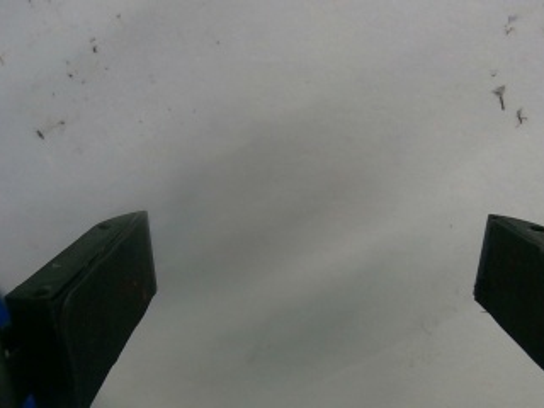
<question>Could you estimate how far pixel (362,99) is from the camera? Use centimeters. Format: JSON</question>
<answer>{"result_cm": 12.9}</answer>
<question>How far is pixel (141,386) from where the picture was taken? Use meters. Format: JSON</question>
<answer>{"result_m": 0.168}</answer>
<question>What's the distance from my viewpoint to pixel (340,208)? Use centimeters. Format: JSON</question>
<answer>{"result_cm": 14.3}</answer>
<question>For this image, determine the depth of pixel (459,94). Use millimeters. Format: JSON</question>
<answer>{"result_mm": 130}</answer>
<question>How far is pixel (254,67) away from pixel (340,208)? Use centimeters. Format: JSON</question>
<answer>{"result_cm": 6.1}</answer>
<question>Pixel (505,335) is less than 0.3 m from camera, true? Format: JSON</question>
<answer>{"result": true}</answer>
